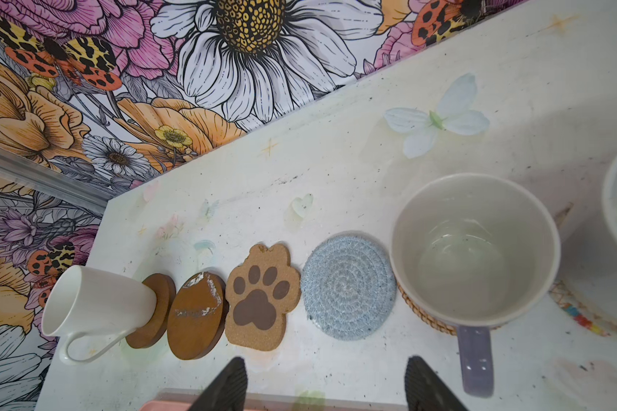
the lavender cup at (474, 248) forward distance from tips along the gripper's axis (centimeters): 12
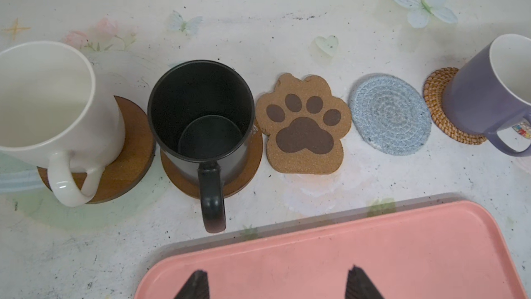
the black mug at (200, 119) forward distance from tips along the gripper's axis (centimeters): 21
